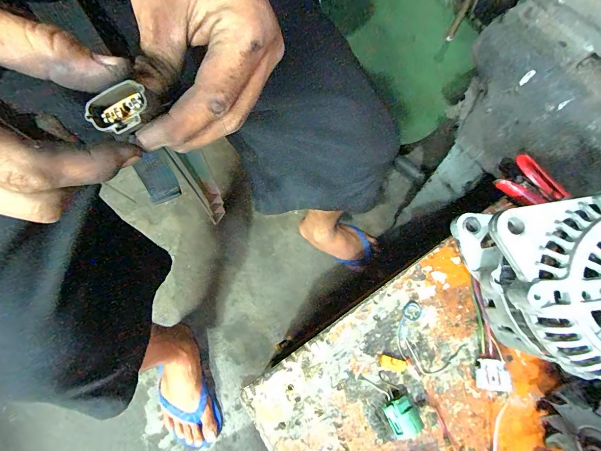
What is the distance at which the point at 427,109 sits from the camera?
0.705 m

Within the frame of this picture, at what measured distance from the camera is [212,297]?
32.21 inches

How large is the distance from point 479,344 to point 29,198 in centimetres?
37.2

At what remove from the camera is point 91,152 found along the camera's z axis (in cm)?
14.7

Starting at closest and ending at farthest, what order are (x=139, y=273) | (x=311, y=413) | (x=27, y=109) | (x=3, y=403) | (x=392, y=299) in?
1. (x=27, y=109)
2. (x=311, y=413)
3. (x=392, y=299)
4. (x=139, y=273)
5. (x=3, y=403)

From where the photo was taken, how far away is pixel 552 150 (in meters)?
0.397

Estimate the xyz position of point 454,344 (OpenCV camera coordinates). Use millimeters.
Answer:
(154, 119, 324)

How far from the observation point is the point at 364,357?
1.027ft

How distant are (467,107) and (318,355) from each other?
1.354 ft

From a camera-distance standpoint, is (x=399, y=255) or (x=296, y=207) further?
(x=399, y=255)

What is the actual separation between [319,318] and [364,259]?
0.189 metres

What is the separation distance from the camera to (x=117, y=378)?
0.418 metres

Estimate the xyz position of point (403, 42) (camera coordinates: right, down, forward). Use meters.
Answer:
(0.240, -0.424, 0.753)

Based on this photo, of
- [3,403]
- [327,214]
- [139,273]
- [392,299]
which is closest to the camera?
[392,299]

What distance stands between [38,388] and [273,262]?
2.013 ft

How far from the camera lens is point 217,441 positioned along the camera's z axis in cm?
69.6

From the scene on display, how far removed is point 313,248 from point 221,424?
0.459m

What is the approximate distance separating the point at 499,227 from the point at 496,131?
269 mm

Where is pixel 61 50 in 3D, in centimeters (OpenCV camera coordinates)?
(-10.4, -7.6, 14.1)

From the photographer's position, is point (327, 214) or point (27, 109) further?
point (327, 214)

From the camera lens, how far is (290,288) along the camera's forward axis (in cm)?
84.4

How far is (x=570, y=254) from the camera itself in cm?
22.5

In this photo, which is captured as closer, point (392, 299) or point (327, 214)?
point (392, 299)
